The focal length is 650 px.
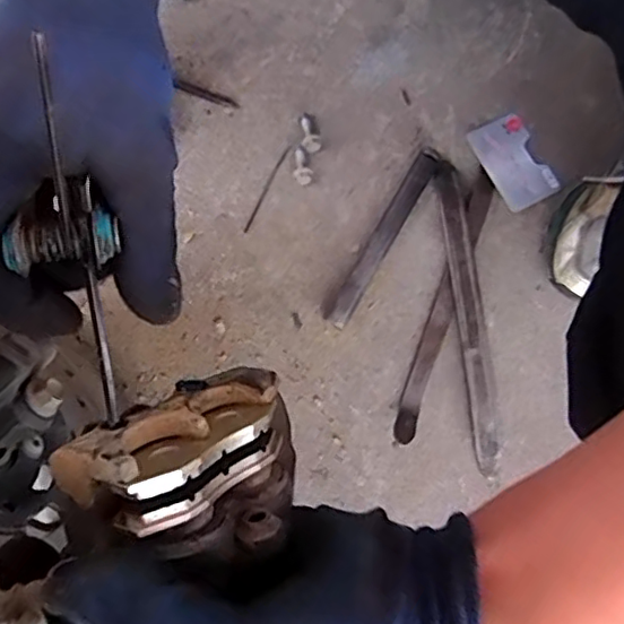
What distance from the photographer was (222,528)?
8.73 inches

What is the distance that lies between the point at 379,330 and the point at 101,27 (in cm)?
40.8

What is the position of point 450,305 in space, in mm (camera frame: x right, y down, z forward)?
(123, -6, 577)

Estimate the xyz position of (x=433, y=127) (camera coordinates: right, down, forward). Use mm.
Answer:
(115, -175, 615)

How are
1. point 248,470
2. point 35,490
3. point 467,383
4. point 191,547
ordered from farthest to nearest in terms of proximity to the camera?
1. point 467,383
2. point 35,490
3. point 248,470
4. point 191,547

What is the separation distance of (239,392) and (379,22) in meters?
0.494

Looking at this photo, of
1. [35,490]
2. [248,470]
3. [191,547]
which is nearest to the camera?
[191,547]

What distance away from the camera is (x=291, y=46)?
630 millimetres

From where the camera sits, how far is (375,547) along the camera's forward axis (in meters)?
0.218

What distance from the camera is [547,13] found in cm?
62.4

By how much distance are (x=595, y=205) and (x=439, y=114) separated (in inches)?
6.58

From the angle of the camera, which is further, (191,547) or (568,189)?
(568,189)

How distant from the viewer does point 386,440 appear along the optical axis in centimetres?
56.3

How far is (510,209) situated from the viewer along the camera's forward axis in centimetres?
59.6

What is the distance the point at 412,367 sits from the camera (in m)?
0.575

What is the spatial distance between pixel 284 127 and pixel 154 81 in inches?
16.06

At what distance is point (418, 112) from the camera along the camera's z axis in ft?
2.024

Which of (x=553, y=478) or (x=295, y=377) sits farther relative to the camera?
(x=295, y=377)

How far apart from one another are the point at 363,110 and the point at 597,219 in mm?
234

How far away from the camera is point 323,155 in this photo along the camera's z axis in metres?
0.608

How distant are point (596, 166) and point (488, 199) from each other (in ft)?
0.341

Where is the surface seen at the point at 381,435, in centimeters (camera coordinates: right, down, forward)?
(6.0, 10.8, 56.5)

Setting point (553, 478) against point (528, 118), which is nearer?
point (553, 478)
